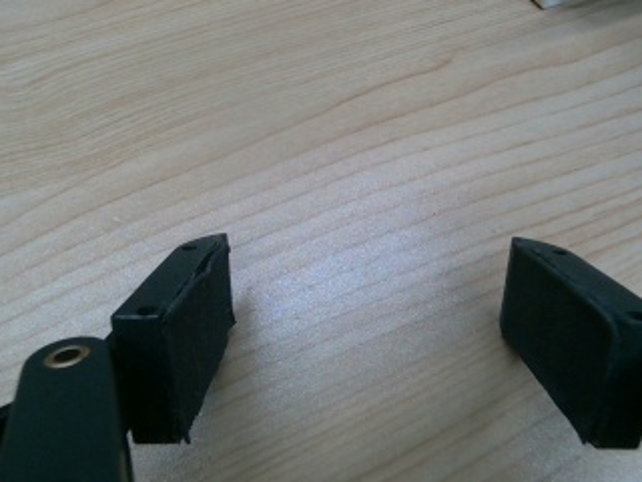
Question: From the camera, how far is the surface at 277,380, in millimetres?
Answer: 100 millimetres

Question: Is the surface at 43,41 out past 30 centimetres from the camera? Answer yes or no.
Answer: no

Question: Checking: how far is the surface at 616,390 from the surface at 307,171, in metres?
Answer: 0.092 metres

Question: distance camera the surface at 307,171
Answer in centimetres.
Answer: 13.0 centimetres

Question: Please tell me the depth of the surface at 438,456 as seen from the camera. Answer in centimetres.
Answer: 9.2 centimetres

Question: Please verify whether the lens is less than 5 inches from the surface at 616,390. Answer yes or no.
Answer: yes

